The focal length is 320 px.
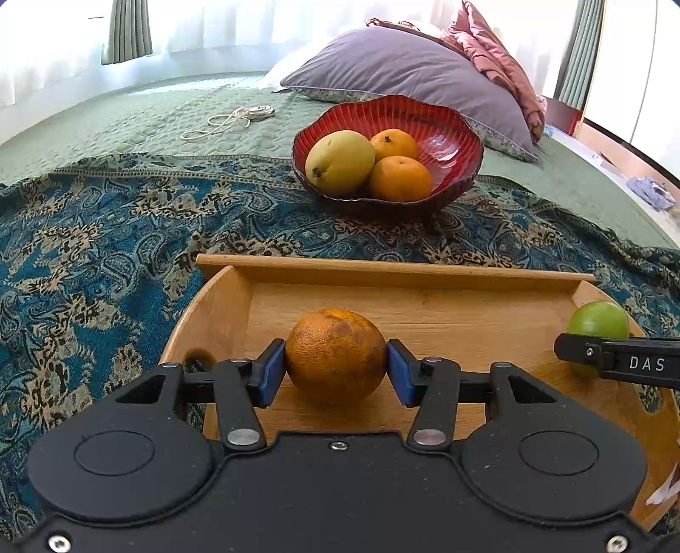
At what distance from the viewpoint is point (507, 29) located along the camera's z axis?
3.376 ft

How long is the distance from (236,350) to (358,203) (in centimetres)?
18.1

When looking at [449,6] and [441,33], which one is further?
[449,6]

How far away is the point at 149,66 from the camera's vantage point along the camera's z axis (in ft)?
3.699

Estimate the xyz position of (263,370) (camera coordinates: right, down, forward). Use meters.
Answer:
(-0.025, 0.035, 0.102)

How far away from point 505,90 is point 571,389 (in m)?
0.807

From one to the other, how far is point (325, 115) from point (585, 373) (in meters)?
0.413

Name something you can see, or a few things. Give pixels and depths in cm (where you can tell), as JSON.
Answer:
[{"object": "blue patterned cloth", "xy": [94, 264], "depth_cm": 22.6}, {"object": "yellow-green mango", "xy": [340, 162], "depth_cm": 29.8}, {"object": "white cord", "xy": [230, 121]}, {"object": "red fluted bowl", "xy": [442, 132], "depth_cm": 36.1}, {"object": "wooden tray", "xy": [395, 270], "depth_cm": 22.9}, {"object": "green quilted bed", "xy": [140, 115], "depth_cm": 63.4}]

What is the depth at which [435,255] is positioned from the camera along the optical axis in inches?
11.32

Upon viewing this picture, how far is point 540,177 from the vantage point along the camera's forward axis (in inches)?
22.07

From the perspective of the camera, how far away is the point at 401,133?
1.175 ft

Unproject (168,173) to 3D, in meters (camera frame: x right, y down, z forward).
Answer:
(-0.214, -0.119, 0.347)

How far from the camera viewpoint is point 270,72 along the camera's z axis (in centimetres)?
86.6

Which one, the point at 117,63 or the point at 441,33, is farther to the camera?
the point at 117,63

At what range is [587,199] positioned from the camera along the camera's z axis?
0.518 metres

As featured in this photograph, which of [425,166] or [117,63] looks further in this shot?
[117,63]

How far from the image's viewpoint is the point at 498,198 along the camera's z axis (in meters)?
0.415

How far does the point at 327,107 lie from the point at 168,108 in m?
0.427
